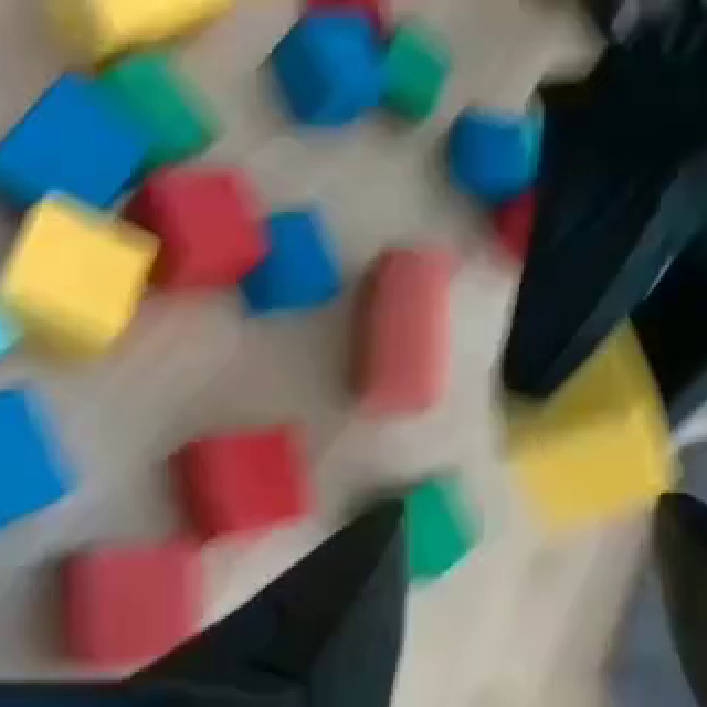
Operator: For the green cube near <142, 78>, give the up-or-down offset from the gripper's boresight in the wrist image. Give it in m.
Robot: up by 0.07 meters
Operator: Tool tip moves 0.3 meters along its heading. Still short of the green cube near <142, 78> afterwards? Write 1 for yes and 0 for no.
Robot: 0
Operator: For the green cube near <142, 78>, what's the left/right correction for the gripper (m)?
Robot: left by 0.11 meters
Operator: Tell the distance of the fingers tips to the yellow block near <588, 440>. Give it in m.
Robot: approximately 0.04 meters
Operator: Let me know the depth of the yellow cube near <82, 255>. Give it in m.
Robot: approximately 0.19 meters
Operator: need to line the fingers up with the yellow cube near <82, 255>, which way, left or right?
Robot: left
